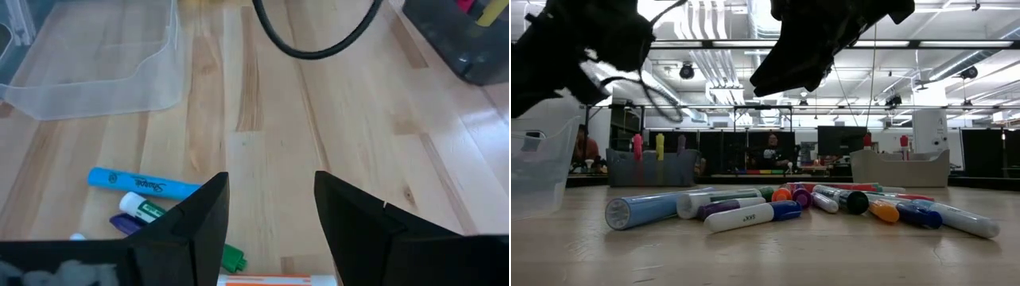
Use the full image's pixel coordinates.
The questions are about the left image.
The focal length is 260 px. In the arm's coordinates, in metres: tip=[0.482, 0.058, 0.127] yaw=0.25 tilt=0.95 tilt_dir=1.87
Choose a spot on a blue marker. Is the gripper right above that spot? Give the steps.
Blue marker: at (143, 182)
Where the gripper would land: (276, 248)
Offset right in the image ≈ -0.119 m
Offset up in the image ≈ 0.053 m
Image right, in the arm's axes = (cos(yaw), sin(yaw)) = (cos(0.25), sin(0.25)) = (0.969, 0.247)
Image up, in the arm's axes = (-sin(yaw), cos(yaw)) = (-0.247, 0.969)
Move = offset right * image right + offset up * image up = -0.119 * (0.969, 0.247) + 0.053 * (-0.247, 0.969) = (-0.128, 0.022) m
Target = tip + move = (0.482, 0.058) + (-0.128, 0.022) = (0.354, 0.080) m
Distance to move = sqrt((-0.128)^2 + 0.022^2) = 0.130 m
Lined up (within 0.02 m)? 0.130 >= 0.02, so no
